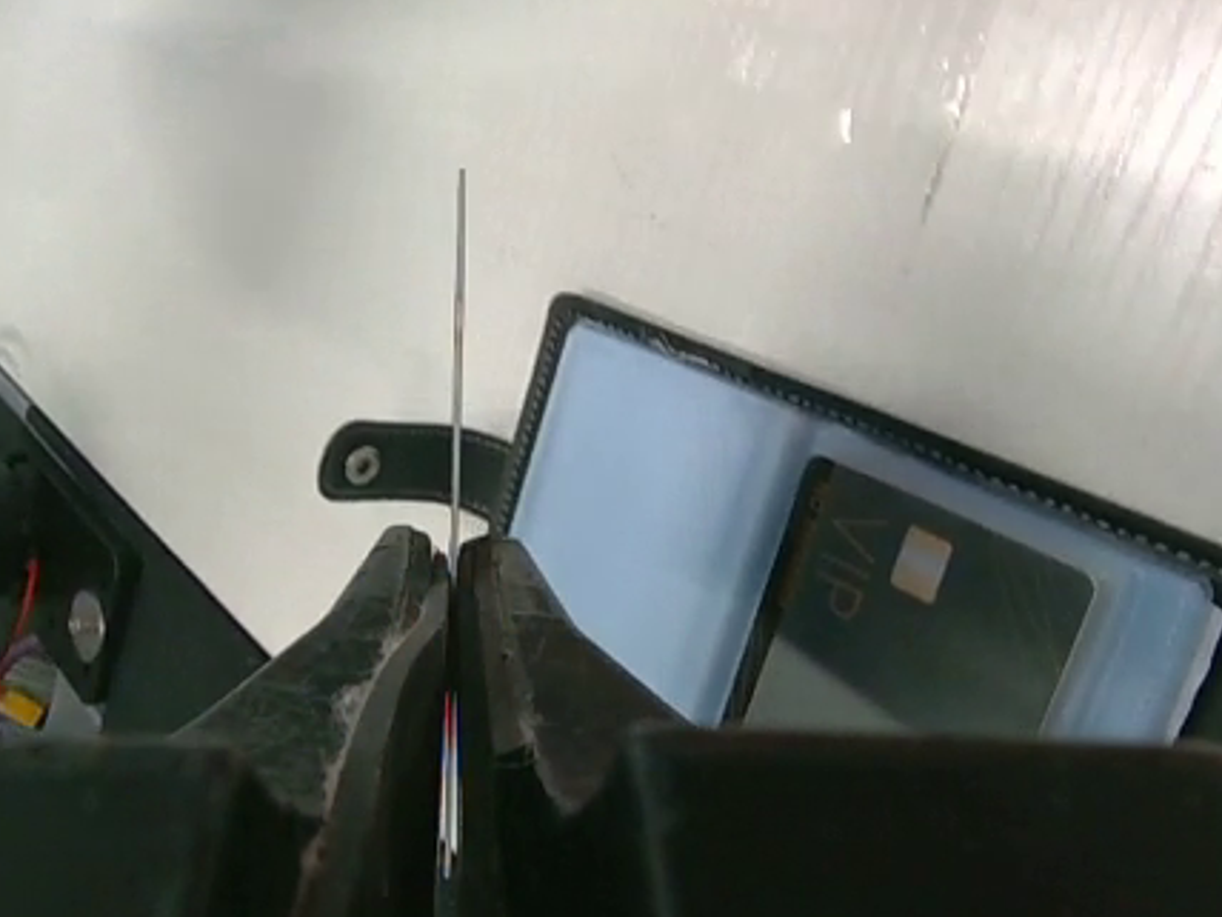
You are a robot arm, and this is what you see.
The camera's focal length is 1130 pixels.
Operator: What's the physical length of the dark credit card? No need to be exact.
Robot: Approximately 51mm.
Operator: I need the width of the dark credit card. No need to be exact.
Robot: Approximately 36mm.
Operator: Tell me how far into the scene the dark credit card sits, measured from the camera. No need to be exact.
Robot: Approximately 188mm.
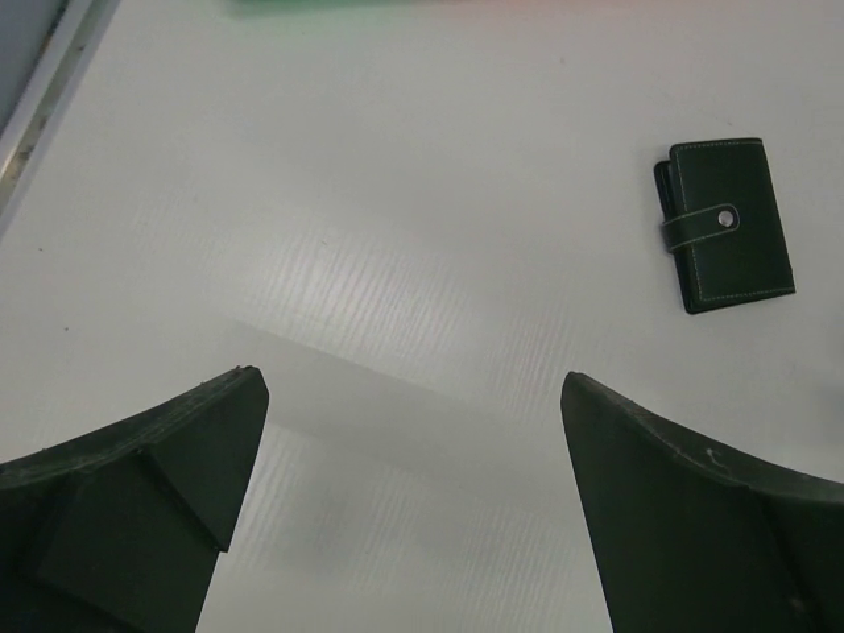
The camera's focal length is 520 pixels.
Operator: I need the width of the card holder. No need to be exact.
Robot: Approximately 75mm.
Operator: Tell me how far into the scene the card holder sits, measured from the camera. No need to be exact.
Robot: Approximately 321mm.
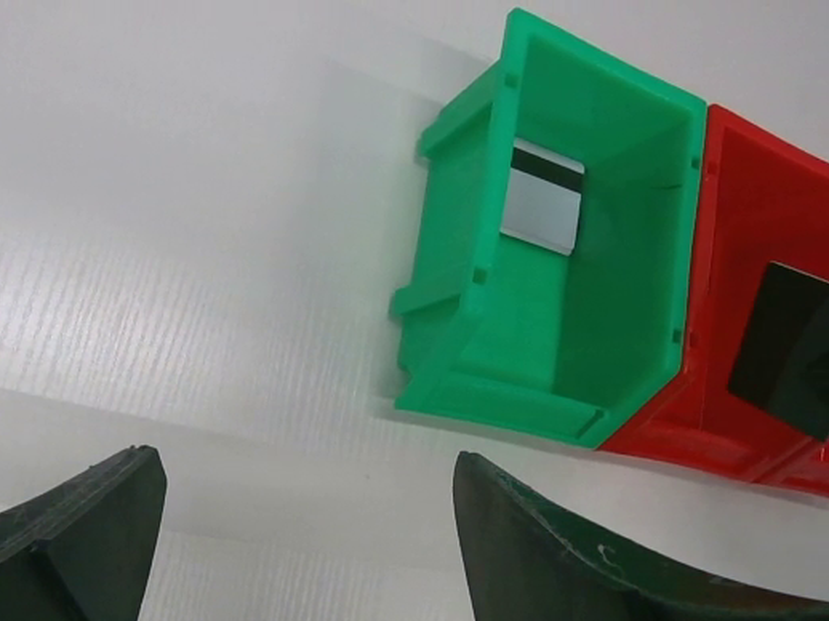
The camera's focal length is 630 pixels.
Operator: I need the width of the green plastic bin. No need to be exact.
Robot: Approximately 134mm.
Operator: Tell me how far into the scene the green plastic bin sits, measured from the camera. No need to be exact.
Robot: Approximately 361mm.
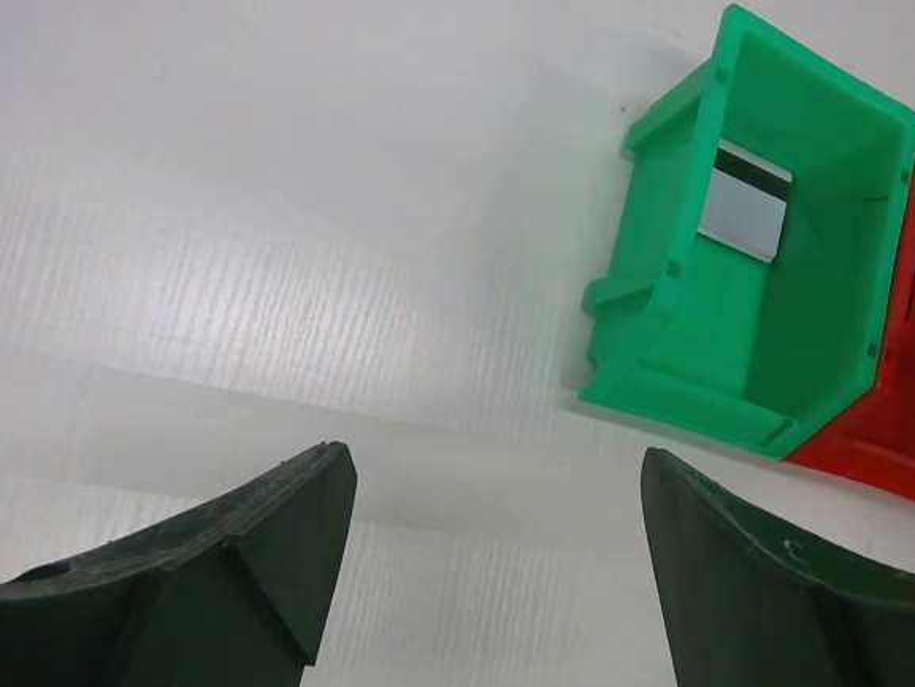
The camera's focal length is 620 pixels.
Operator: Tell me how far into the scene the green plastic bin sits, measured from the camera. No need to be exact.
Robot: Approximately 353mm.
